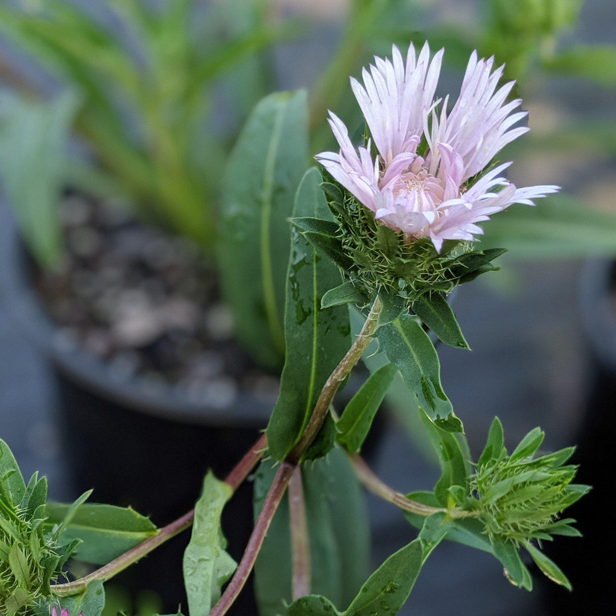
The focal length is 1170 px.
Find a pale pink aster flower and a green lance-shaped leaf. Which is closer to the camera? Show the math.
Pale pink aster flower: at (445, 155), depth ~ 27.0 cm
Green lance-shaped leaf: at (307, 328), depth ~ 31.5 cm
Comparison: 27.0 < 31.5
Closer: pale pink aster flower
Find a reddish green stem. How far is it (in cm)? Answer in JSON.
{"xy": [162, 532], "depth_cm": 31.2}
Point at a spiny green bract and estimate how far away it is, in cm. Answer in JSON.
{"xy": [397, 254], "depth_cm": 26.8}
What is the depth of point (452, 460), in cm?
31.2
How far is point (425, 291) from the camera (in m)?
0.270
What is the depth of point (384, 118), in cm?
27.0
